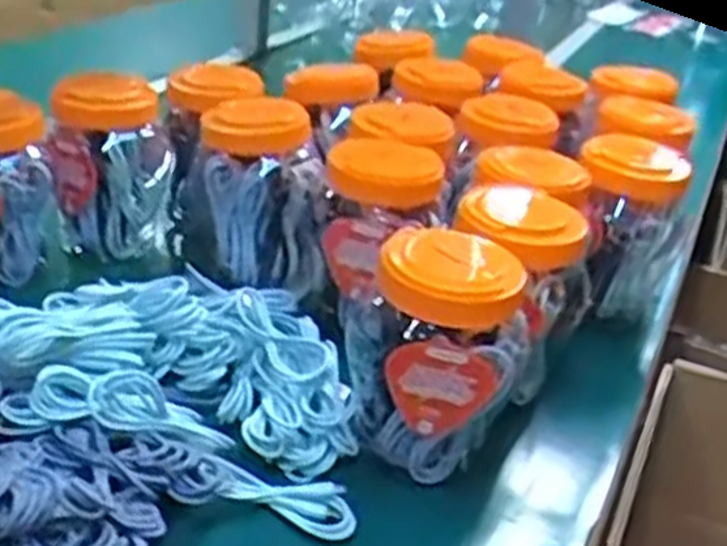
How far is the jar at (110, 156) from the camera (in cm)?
84.6
